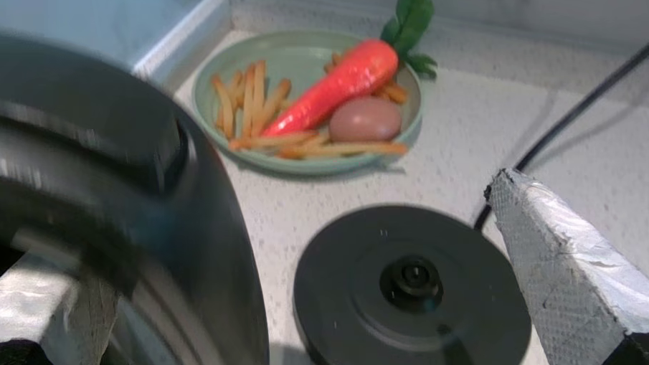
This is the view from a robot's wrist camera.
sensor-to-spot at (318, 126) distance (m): 0.396
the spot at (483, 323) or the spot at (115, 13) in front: spot at (483, 323)
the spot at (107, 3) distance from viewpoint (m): 0.352
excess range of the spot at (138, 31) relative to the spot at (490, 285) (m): 0.106
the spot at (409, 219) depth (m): 0.322
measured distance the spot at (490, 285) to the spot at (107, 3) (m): 0.344
